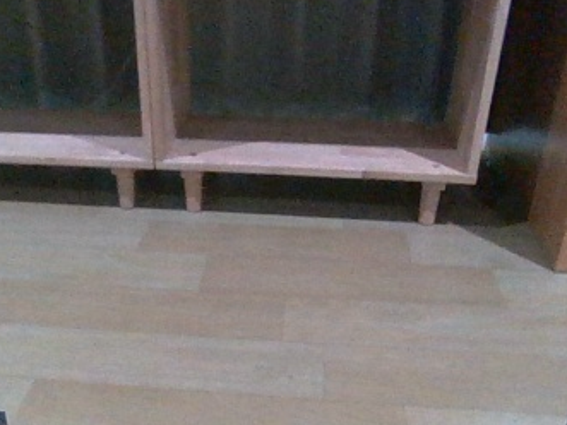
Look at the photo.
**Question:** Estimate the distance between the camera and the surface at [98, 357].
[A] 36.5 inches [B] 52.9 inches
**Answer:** A

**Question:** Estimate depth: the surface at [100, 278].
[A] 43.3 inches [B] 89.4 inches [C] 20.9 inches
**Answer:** A

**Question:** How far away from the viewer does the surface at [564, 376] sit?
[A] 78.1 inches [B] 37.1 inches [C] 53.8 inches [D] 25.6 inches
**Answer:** B

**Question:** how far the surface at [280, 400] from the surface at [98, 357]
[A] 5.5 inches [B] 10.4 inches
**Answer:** B

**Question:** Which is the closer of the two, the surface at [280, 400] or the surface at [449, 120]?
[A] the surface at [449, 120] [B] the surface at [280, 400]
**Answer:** B

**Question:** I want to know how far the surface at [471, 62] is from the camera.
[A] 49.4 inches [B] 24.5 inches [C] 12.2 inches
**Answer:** A

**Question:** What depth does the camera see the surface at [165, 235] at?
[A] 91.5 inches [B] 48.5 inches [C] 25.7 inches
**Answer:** B

